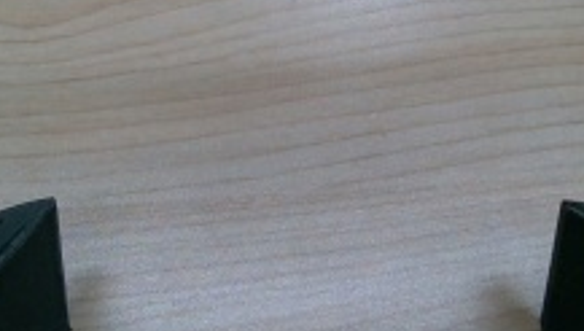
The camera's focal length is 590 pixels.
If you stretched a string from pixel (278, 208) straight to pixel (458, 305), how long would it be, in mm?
~37 mm
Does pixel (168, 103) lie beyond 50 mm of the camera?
yes
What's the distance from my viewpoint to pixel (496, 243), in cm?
~11.3 cm
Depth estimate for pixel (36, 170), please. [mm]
~115 mm
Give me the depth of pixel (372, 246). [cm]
~11.1 cm
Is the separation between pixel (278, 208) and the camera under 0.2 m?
yes
